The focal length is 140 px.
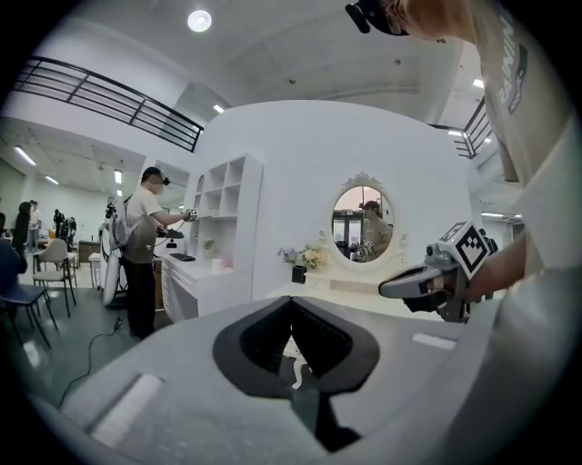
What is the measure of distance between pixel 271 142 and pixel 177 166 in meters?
2.343

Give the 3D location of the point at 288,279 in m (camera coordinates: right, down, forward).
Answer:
(-0.020, 0.445, 1.190)

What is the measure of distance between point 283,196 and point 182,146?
306.3cm

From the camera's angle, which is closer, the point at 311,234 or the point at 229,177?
the point at 311,234

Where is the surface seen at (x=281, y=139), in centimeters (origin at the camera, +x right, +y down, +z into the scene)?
(-11.0, -105.4, 142.0)

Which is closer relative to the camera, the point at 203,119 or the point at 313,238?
the point at 313,238

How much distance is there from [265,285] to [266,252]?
0.340 m

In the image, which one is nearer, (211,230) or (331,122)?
(331,122)

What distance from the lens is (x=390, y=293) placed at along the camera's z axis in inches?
7.27

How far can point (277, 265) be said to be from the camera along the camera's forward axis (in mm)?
1259

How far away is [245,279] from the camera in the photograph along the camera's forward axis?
131.7 cm

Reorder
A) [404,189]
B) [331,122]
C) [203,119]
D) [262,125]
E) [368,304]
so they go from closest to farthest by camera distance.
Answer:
[368,304]
[404,189]
[331,122]
[262,125]
[203,119]

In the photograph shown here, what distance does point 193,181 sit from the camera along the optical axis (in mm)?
2332

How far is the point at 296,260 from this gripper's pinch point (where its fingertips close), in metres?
1.024

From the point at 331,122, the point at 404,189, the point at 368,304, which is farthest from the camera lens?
the point at 331,122

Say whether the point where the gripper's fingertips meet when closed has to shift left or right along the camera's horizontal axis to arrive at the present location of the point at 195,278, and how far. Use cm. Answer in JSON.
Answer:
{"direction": "left", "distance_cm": 72.2}

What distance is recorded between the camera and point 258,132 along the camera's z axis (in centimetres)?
161.7

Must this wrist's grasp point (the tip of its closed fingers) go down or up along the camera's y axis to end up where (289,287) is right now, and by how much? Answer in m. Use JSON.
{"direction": "down", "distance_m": 0.352}

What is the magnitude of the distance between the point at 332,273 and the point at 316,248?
0.231m

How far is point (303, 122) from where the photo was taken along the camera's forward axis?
51.83 inches

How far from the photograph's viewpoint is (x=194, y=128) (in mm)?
2583

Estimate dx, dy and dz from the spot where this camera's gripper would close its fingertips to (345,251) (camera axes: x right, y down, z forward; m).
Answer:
(0.411, 0.111, 0.902)

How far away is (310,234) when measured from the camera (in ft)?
3.752

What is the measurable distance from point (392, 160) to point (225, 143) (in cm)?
239.9

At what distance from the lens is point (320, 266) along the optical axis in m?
1.037

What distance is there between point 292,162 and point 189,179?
247.3cm

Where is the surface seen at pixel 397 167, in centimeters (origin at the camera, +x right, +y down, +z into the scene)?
(84.7, -49.6, 86.9)
